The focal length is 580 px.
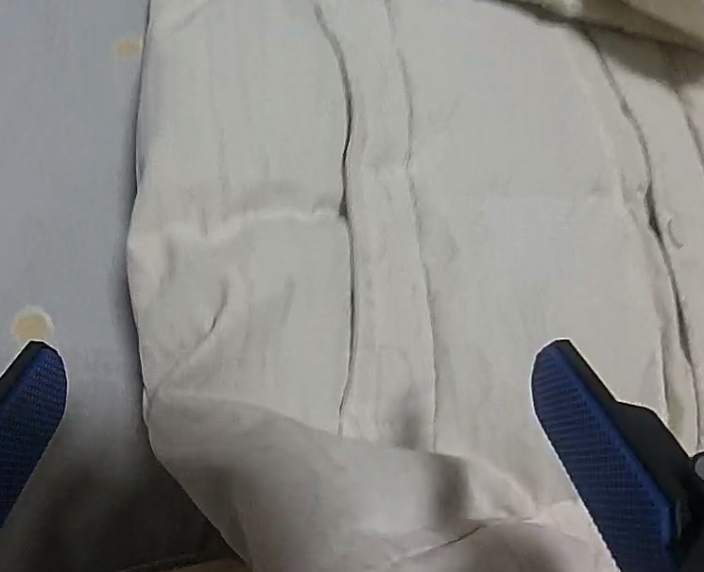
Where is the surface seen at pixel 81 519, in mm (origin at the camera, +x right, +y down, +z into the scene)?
(-89, 84, 174)

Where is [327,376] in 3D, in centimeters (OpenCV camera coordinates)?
(-0.7, 2.8, 17.7)

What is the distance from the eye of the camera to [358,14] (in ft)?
0.753

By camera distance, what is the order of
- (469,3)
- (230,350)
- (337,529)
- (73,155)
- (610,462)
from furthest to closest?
(469,3) → (73,155) → (230,350) → (337,529) → (610,462)

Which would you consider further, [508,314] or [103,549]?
[508,314]

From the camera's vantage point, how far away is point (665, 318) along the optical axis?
0.258 m

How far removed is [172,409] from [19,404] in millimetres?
61

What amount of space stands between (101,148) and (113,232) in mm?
35

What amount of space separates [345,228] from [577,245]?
11.6 centimetres

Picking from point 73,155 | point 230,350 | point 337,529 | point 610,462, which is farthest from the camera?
point 73,155

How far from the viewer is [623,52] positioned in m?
0.301

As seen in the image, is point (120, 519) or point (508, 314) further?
point (508, 314)

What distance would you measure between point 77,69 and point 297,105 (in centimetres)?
9.5

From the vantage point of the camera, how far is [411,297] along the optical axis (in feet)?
0.653

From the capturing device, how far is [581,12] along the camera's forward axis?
267mm

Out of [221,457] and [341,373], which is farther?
[341,373]

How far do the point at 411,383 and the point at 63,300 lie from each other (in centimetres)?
12.2

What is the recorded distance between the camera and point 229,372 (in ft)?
0.522

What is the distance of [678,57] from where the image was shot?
0.323 metres

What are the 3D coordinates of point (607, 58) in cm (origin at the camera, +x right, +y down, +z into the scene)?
(15.0, -12.4, 29.4)

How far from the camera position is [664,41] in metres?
0.318

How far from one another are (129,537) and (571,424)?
0.499 ft

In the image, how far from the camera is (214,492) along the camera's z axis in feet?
0.447
